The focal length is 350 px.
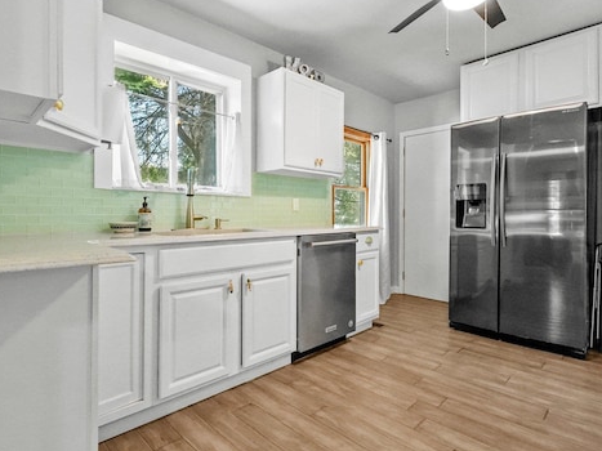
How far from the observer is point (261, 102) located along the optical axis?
2.99 m

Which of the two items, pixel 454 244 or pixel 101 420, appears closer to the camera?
pixel 101 420

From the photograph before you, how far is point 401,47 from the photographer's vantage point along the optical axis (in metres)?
3.17

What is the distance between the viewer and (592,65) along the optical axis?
2.82 m

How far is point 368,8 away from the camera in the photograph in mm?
2517

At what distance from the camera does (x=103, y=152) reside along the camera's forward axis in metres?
2.12

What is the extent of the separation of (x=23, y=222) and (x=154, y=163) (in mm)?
872

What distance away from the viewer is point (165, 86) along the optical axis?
2.56 metres

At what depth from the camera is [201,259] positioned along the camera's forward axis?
1980 mm

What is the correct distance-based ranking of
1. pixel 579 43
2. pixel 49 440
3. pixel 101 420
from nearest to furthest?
pixel 49 440
pixel 101 420
pixel 579 43

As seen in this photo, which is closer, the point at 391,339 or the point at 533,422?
the point at 533,422

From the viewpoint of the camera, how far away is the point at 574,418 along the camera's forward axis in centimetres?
193

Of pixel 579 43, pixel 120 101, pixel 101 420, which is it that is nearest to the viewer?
pixel 101 420

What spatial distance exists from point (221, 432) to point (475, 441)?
1210 millimetres

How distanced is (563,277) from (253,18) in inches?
121

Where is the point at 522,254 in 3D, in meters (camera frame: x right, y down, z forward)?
(1.79, 0.23, 2.91)

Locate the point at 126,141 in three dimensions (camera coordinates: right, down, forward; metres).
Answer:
(-1.11, -0.54, 2.22)

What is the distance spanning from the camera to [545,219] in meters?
2.80

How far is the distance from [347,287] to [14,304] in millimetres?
2333

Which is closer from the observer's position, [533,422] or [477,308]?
[533,422]

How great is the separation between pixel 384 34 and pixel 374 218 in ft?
6.90

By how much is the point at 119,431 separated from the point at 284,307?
1145 mm

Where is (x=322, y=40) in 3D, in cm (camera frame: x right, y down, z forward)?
(18, -160, 301)
